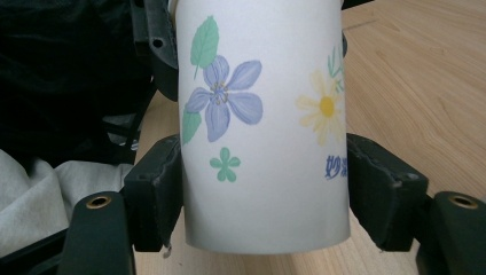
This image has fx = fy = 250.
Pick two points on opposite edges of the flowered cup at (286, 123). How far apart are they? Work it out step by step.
True size: about 5.2 cm
Opposite edges: (181, 129), (344, 121)
Apparent size = sqrt((344 - 181)^2 + (129 - 121)^2) = 163 px
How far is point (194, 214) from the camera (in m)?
0.078
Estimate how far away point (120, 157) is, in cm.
39.2
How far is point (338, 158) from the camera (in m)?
0.075
